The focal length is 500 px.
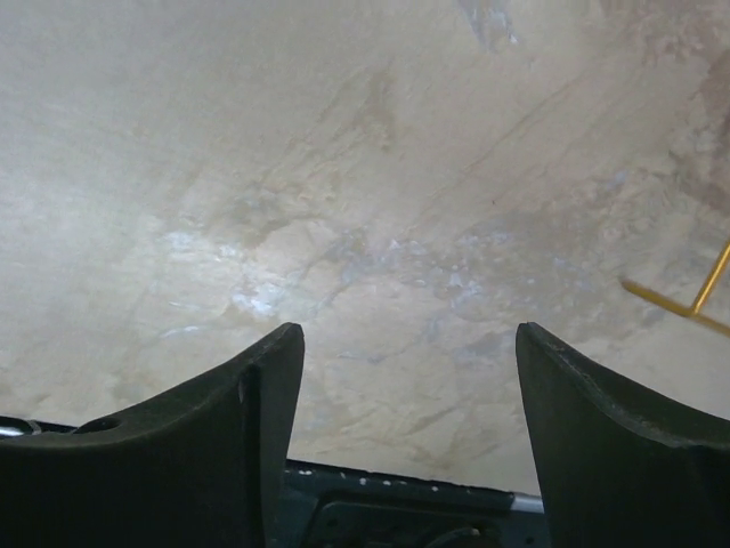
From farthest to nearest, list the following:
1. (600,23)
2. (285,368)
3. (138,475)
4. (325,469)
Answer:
(325,469), (600,23), (285,368), (138,475)

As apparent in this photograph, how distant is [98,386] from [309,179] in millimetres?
138

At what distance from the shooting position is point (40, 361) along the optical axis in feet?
0.765

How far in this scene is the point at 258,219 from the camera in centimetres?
22.9

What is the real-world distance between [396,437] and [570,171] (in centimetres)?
17.7

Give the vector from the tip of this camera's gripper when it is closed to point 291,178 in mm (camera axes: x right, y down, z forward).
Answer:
(-46, -60, 77)

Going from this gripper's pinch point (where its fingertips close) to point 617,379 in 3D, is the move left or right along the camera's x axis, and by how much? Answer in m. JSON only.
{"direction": "right", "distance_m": 0.037}

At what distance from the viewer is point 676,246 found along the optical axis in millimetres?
277

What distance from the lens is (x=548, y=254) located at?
26.3 centimetres

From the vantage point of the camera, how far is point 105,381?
9.54 inches

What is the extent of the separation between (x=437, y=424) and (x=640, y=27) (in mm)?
235

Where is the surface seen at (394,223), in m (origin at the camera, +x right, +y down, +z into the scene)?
(0.015, -0.025, 0.241)

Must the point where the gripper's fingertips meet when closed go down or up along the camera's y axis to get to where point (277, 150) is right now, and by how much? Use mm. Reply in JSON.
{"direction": "up", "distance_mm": 71}

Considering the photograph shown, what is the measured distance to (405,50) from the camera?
0.705 ft

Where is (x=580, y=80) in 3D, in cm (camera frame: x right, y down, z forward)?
(10.5, -9.4, 23.3)

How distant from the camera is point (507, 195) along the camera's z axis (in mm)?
247

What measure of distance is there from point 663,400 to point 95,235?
8.58 inches

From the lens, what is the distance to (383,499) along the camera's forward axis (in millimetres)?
296

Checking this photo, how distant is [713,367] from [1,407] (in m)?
0.412

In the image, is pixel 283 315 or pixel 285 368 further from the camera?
pixel 283 315

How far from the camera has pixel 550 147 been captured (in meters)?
0.242

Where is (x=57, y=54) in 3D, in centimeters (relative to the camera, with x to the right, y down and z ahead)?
(-11.3, -8.1, 19.5)

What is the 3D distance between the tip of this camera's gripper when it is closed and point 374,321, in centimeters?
10.9

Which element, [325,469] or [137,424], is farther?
[325,469]

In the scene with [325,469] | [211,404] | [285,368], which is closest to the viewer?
[211,404]

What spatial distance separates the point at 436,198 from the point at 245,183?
88mm

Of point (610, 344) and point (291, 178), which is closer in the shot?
point (291, 178)
